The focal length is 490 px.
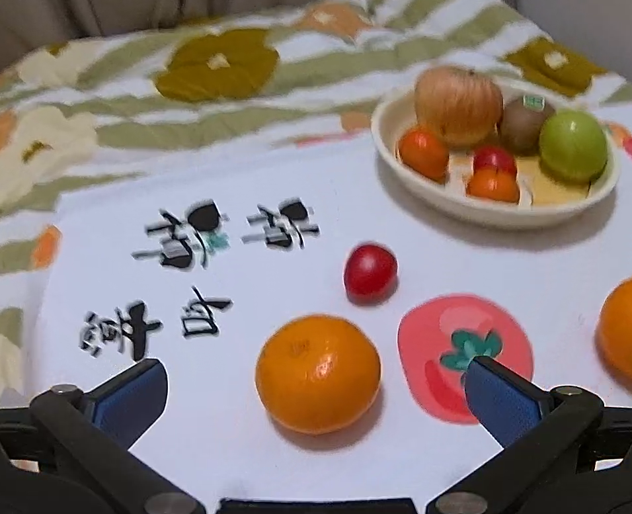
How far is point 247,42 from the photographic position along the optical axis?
0.933m

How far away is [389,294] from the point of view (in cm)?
29.2

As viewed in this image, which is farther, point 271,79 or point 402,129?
point 271,79

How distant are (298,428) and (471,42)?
1031 millimetres

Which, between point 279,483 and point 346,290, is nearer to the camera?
point 279,483

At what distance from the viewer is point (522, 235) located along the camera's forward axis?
31.8 centimetres

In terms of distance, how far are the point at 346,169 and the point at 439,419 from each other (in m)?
0.219

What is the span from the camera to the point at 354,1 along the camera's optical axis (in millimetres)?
1208

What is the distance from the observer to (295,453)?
225 millimetres

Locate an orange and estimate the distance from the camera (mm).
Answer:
[317,373], 211 mm

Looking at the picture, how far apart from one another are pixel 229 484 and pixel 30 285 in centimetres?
20.8

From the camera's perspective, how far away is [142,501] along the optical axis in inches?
2.42

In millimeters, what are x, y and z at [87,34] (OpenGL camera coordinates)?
(-623, 606, -1143)

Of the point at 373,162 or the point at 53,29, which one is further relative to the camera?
the point at 53,29

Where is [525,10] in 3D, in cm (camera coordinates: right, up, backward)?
(65.7, 77.0, -130.9)

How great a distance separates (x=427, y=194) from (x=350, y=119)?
0.489 meters

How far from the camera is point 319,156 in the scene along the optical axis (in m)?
0.402

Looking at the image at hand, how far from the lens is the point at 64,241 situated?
13.79 inches
